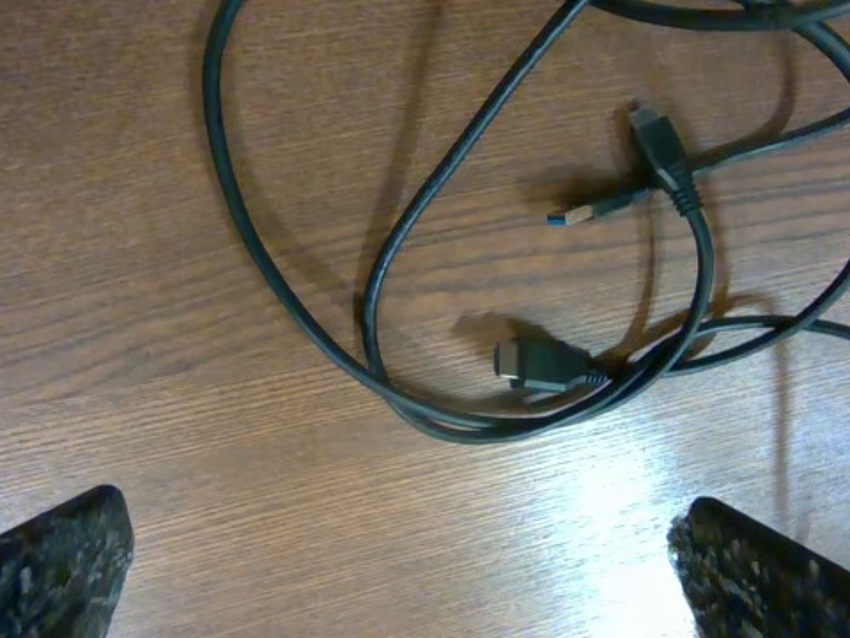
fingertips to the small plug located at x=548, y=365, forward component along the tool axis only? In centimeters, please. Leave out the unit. 12.3
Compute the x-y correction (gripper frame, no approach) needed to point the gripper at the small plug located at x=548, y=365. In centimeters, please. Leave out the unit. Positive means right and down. [5.1, 4.2]
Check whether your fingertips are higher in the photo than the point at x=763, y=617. yes
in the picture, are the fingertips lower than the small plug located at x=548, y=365 yes
